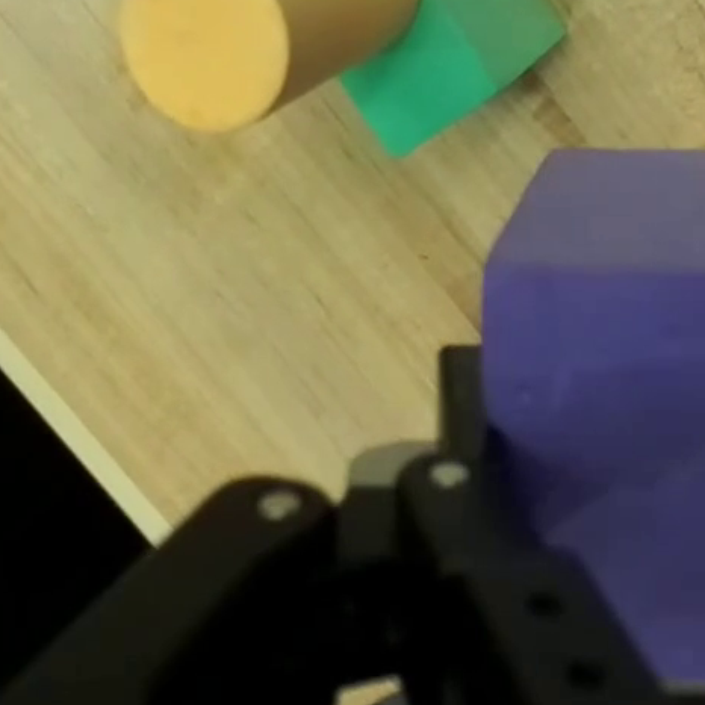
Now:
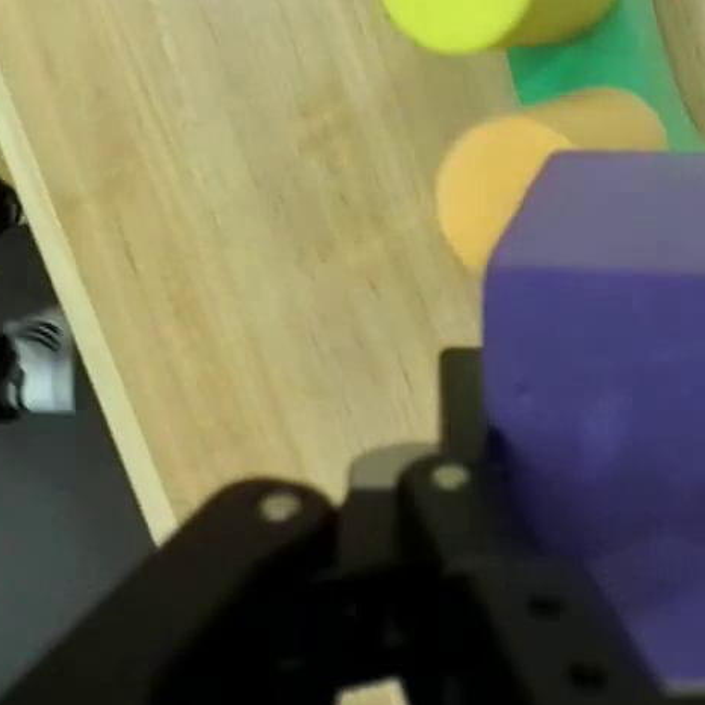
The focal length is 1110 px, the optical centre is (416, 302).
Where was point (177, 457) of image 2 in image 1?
[152, 459]
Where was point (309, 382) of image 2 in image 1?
[238, 338]
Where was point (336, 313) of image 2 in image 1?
[236, 260]
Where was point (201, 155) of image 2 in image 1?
[54, 151]
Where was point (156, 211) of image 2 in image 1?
[37, 223]
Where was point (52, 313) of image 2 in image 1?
hidden
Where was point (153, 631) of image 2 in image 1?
on the gripper
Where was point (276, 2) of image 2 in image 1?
out of view
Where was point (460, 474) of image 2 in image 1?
on the gripper
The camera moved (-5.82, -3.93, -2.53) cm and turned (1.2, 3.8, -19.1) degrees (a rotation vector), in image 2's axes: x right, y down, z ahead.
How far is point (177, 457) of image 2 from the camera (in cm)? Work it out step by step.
In image 1: (152, 459)
Lens distortion: small
Without the rotation = (152, 459) rotated by (-1.2, -3.8, 19.1) degrees = (32, 376)
Shift in x = 32 - 177 = -145 px
Pixels from centre = 32 - 416 = -384 px
Depth = (focal length * move right - pixels from centre * move ahead) / shift = (1110 * (-5.82) - (-384) * (-2.53)) / (-145) = (-6460.2 - 971.52) / (-145) = -7431.72 / (-145) = 51.3 cm
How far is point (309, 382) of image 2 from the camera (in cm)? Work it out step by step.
In image 1: (238, 338)
Lens distortion: small
Without the rotation = (238, 338) rotated by (-1.2, -3.8, 19.1) degrees = (157, 288)
Shift in x = 157 - 309 = -152 px
Pixels from centre = 157 - 416 = -259 px
Depth = (focal length * move right - pixels from centre * move ahead) / shift = (1110 * (-5.82) - (-259) * (-2.53)) / (-152) = (-6460.2 - 655.27) / (-152) = -7115.47 / (-152) = 46.8 cm
